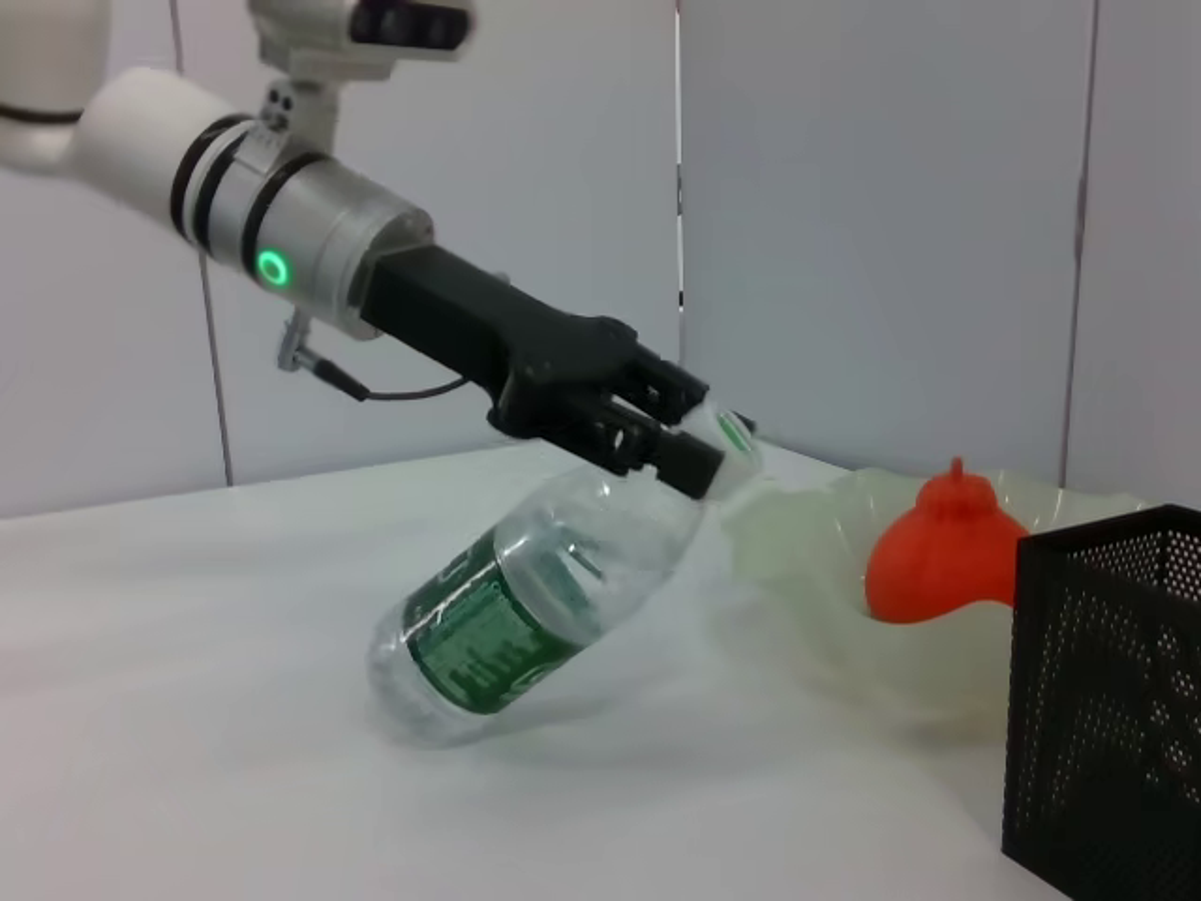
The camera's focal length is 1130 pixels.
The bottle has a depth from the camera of 16.6 inches.
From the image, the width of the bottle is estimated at 2.3 inches.
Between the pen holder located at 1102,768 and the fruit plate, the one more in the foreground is the pen holder.
